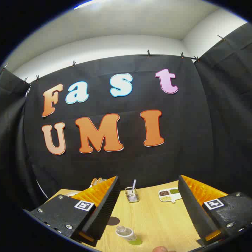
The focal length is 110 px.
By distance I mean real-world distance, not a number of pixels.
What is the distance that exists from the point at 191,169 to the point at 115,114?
0.81 meters

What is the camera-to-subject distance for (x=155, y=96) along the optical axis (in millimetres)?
862

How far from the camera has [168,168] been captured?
0.80m

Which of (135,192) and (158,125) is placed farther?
(158,125)

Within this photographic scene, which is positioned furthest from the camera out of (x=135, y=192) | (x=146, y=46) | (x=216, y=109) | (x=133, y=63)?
(x=146, y=46)

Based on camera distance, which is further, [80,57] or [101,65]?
[80,57]

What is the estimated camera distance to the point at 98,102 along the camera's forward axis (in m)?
0.88

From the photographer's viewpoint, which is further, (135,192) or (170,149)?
(170,149)

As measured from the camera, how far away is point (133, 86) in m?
0.88

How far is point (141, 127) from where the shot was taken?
0.84 metres

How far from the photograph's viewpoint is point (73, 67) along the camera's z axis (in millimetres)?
962

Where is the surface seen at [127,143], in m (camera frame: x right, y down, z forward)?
(0.009, 0.144, 0.830)

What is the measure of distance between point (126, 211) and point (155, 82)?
3.591ft

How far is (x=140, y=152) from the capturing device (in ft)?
2.69

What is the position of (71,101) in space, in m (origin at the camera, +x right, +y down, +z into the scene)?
(-0.482, -0.241, 0.908)

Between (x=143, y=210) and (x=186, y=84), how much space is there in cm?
116.2

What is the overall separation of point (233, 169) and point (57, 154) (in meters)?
1.52

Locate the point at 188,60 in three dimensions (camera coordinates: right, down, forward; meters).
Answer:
(0.611, -0.838, 0.905)

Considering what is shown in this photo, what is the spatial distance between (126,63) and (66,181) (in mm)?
1358

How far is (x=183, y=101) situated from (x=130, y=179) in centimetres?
84.4

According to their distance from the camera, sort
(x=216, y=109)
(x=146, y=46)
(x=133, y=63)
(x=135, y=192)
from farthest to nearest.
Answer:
(x=146, y=46) > (x=133, y=63) > (x=216, y=109) > (x=135, y=192)

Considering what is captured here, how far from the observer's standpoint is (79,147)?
85.8 centimetres

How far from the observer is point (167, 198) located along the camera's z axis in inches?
21.39
